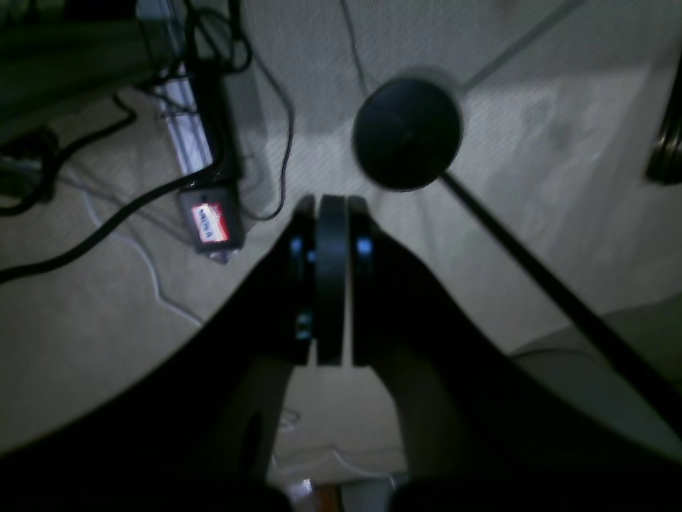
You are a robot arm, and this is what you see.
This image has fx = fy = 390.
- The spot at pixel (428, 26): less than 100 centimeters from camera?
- yes
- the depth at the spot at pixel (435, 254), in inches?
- approx. 37.5 inches
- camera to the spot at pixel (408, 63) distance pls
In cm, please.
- approx. 69.8 centimeters
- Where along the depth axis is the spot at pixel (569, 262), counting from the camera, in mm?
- approx. 992 millimeters
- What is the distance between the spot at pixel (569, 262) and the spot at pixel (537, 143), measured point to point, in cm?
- approx. 35.5 centimeters
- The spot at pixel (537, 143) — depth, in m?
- approx. 0.809 meters
